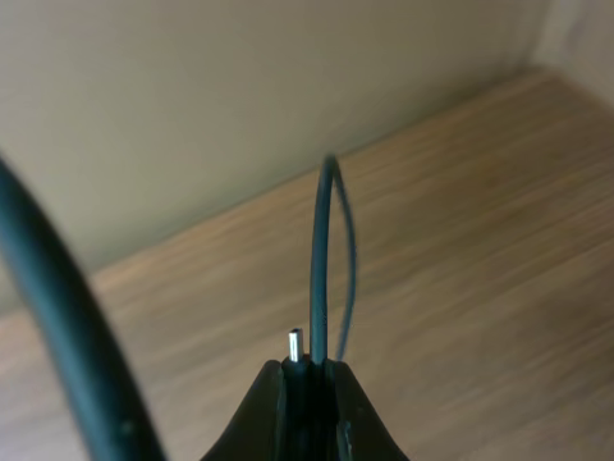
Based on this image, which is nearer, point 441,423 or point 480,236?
point 441,423

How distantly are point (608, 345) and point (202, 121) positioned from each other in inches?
12.33

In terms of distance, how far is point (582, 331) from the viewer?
0.27 metres

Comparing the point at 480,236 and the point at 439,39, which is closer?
the point at 480,236

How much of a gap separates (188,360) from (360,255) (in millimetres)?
148

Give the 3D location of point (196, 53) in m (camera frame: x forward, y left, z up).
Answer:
(0.270, 0.072, 0.116)

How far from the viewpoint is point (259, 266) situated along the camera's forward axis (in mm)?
332

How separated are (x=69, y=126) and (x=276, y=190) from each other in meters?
0.17

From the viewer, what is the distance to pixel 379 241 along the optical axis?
1.074 ft

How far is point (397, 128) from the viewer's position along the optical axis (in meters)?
0.39

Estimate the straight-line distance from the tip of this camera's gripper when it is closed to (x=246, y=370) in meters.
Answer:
0.21

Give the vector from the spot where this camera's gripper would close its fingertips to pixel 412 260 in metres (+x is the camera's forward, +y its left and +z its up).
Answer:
(0.219, -0.079, 0.012)

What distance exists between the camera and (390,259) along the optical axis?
0.32 m

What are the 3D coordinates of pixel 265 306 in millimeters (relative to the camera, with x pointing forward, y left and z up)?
(312, 31, -57)

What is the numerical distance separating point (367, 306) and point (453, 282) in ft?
0.21

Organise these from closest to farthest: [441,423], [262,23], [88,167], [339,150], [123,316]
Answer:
[441,423], [262,23], [88,167], [123,316], [339,150]

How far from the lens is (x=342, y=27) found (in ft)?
0.99

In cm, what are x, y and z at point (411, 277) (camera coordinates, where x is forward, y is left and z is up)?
(30.6, -7.7, -3.4)

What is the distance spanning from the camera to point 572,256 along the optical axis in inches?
11.58

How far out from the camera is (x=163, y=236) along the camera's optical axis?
366 mm

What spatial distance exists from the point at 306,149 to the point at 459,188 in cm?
13.7

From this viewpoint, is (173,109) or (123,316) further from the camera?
(123,316)

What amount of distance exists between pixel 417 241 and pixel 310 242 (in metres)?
0.09

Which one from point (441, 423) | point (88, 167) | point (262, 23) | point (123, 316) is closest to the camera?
point (441, 423)

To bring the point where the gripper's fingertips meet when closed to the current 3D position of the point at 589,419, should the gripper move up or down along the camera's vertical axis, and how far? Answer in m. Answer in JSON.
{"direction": "down", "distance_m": 0.075}

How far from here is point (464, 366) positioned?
26.5cm

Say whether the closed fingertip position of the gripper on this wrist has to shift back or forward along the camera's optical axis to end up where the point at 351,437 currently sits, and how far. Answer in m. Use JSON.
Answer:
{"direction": "back", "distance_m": 0.034}
